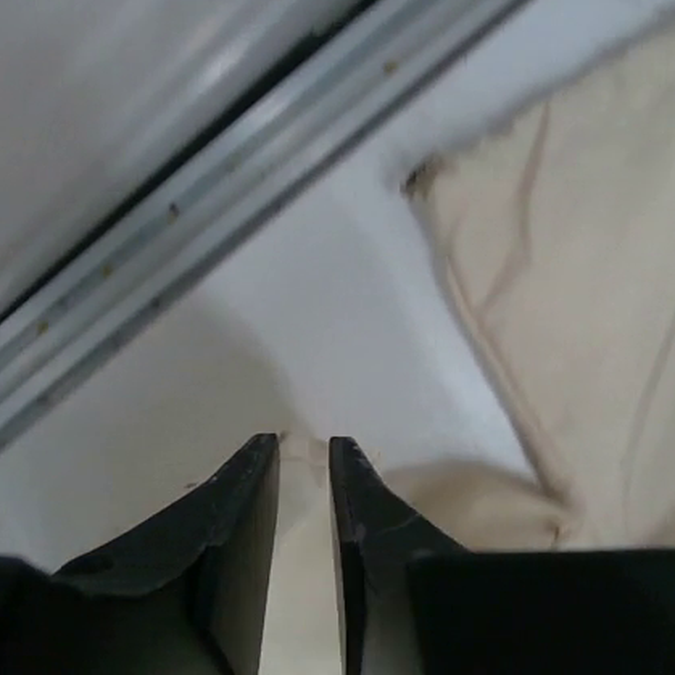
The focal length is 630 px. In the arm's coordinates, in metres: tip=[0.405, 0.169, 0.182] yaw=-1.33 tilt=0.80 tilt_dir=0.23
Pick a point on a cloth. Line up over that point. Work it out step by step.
Cloth: pixel (641, 244)
Going straight down, the gripper lands at: (323, 382)
Offset right in the picture ≈ 0.158 m
Offset up in the picture ≈ 0.067 m
Picture right, in the arm's axes = (cos(yaw), sin(yaw)) = (cos(-1.33), sin(-1.33)) = (0.238, -0.971)
Picture up, in the arm's axes = (-sin(yaw), cos(yaw)) = (0.971, 0.238)
Move = offset right * picture right + offset up * picture up = 0.158 * (0.238, -0.971) + 0.067 * (0.971, 0.238) = (0.103, -0.137) m
Goal = tip + move = (0.405, 0.169) + (0.103, -0.137) = (0.508, 0.032) m
Length of the move = sqrt(0.103^2 + (-0.137)^2) = 0.171 m
Lined up before moving (within 0.02 m)? 0.171 >= 0.02, so no
